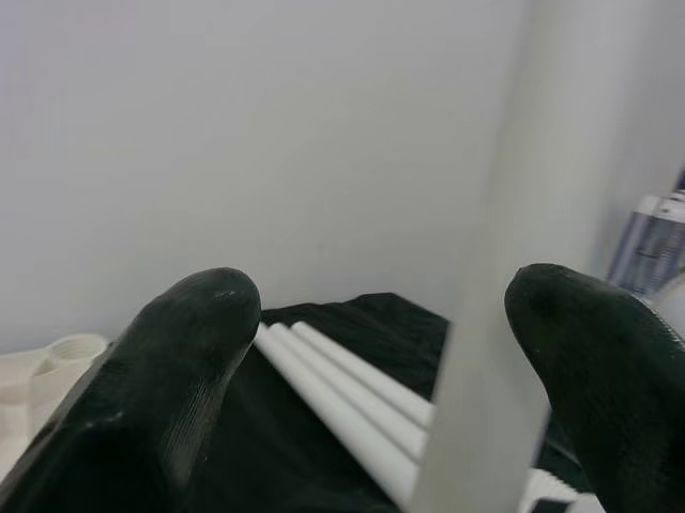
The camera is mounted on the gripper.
<question>How much farther from the camera is the surface at (420, 210) than the surface at (16, 390) in inches?</question>
<answer>~17.0 inches</answer>
<question>Along the viewing direction, how far away is the surface at (285, 468) in inches?</question>
<answer>~15.7 inches</answer>
<question>Is the surface at (305, 450) further away from the camera than the surface at (255, 96)? (Y/N)</question>
<answer>N</answer>
<question>Straight-line distance, the surface at (255, 96) to the surface at (305, 450) in inches?</question>
<answer>~16.2 inches</answer>
<question>Does the surface at (231, 88) fall at a range of less than 9 inches from the camera? (Y/N)</question>
<answer>N</answer>
